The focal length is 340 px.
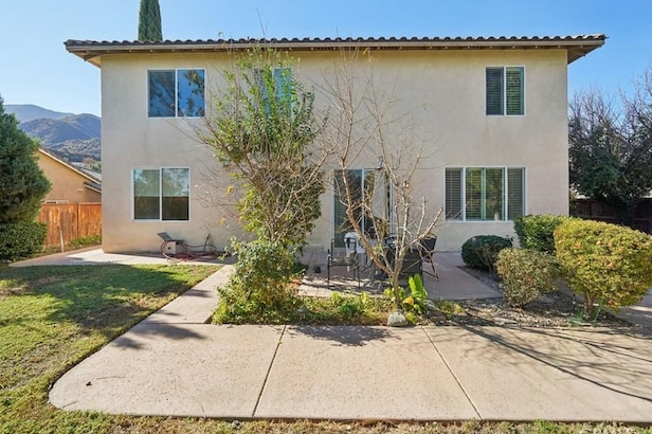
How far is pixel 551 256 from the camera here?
5.36 metres

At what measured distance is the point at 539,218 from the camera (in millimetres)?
7494

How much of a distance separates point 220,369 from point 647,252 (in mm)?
5323

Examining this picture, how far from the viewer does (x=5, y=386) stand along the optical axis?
10.4 ft

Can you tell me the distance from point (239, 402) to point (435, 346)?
2.34 meters

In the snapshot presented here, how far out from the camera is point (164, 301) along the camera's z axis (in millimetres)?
5795

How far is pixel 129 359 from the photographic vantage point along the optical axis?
12.3ft

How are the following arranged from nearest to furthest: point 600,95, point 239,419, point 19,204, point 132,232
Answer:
point 239,419 < point 19,204 < point 132,232 < point 600,95

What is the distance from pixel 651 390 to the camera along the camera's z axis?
3.08m

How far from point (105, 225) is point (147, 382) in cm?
957

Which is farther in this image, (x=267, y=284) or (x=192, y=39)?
(x=192, y=39)

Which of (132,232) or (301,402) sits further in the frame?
(132,232)

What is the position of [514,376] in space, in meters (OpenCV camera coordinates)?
(1.87, 1.58, 3.34)

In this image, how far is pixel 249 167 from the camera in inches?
253

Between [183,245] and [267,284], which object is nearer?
[267,284]

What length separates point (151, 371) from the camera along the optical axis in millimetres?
3493

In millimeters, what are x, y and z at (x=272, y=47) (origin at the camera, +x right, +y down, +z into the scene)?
(-1521, -4858, 9768)

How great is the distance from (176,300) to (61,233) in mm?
10023

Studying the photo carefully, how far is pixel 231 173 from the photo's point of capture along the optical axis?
25.1 ft

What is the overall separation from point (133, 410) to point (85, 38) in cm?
1157

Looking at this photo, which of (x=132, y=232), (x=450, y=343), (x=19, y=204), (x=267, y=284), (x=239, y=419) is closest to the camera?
(x=239, y=419)

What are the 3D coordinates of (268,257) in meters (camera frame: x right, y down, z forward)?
(-0.84, 0.60, 4.99)

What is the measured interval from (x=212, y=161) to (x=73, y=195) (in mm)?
13520
